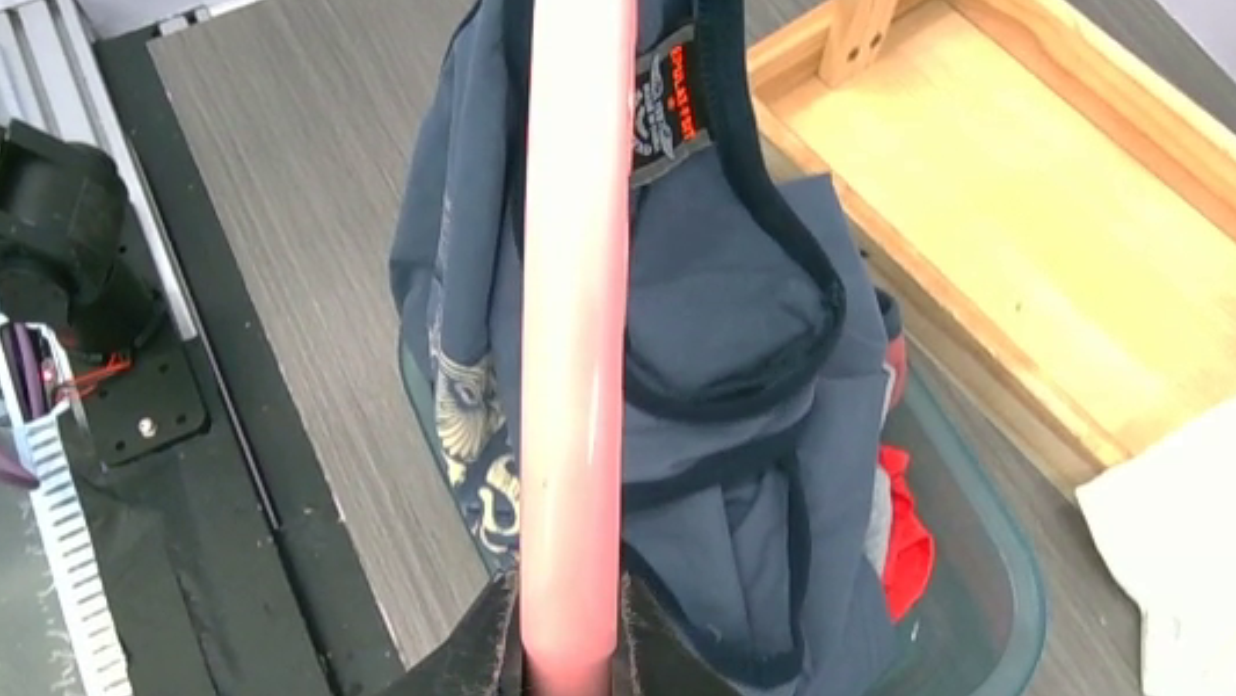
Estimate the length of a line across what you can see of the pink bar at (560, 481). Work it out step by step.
Physical size ≈ 1.1 cm
Edge pixels: (521, 480), (619, 483)
Size in pixels = √((619 − 521)² + (483 − 480)²) = 98 px
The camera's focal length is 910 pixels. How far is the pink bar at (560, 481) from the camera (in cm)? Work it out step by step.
Distance = focal length × physical size ÷ size in pixels = 910 × 1.1 ÷ 98 = 10.2 cm
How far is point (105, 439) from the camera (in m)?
0.56
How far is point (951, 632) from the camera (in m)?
0.48
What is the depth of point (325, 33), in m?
0.68
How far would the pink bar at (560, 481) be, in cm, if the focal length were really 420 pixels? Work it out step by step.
Distance = focal length × physical size ÷ size in pixels = 420 × 1.1 ÷ 98 = 4.7 cm
